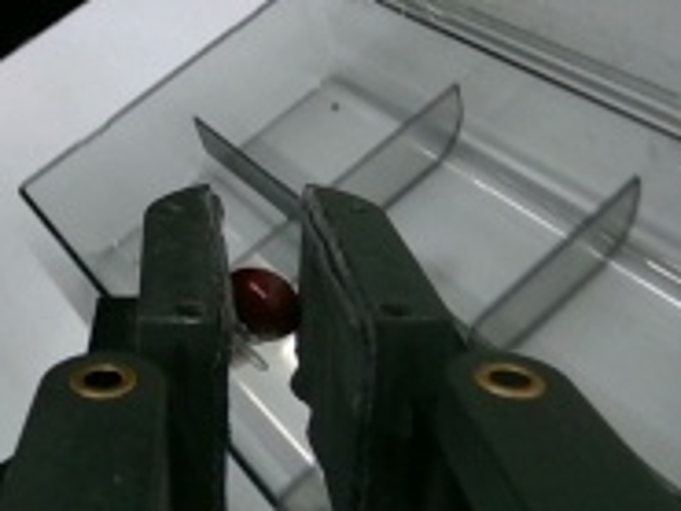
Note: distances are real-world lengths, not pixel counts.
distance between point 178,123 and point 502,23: 0.102 meters
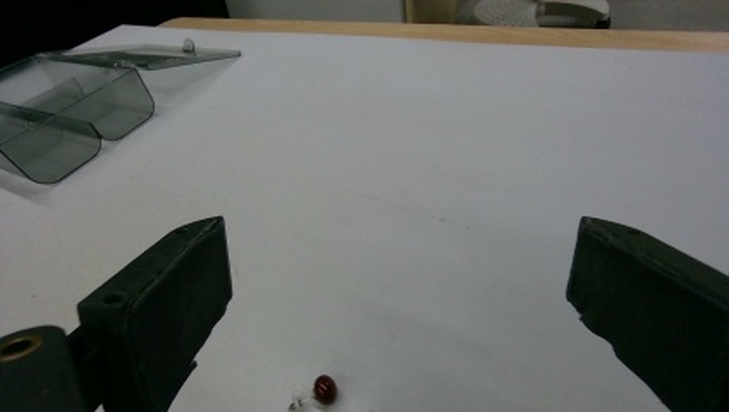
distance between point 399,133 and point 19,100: 0.420 meters
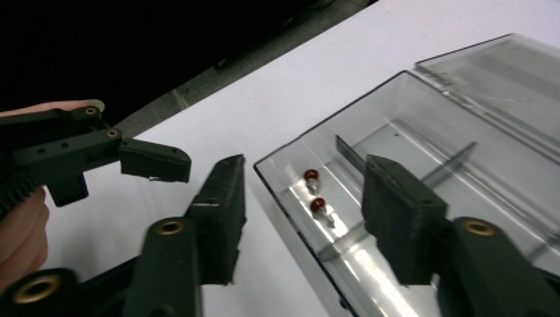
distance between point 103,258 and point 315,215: 0.164 meters
